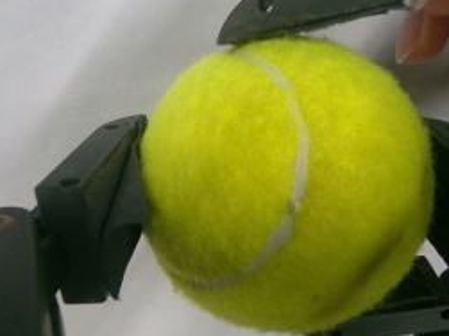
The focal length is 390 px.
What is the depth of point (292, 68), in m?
0.083
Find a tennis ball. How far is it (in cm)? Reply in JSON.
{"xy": [287, 167], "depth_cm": 7.2}
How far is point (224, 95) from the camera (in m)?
0.082
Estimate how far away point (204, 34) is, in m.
0.151
